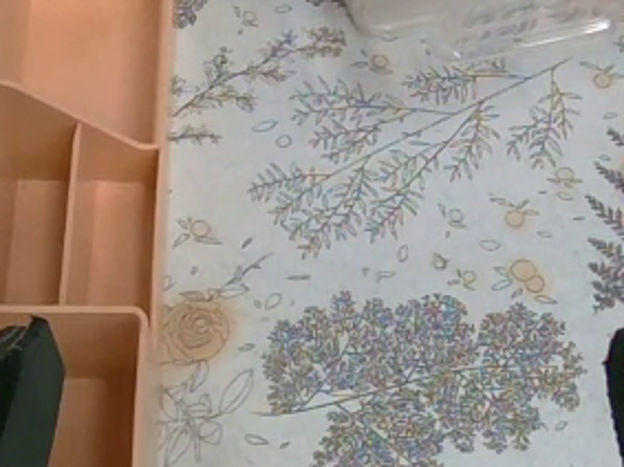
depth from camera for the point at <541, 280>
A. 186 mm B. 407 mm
B.

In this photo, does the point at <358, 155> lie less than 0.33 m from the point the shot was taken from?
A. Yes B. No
B.

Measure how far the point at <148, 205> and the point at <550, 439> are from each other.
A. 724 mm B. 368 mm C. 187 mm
C.

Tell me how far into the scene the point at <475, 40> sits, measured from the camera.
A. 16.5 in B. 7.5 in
A.

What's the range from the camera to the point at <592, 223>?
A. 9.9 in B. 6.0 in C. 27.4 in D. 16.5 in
D.

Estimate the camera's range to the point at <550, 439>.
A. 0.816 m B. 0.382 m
B.

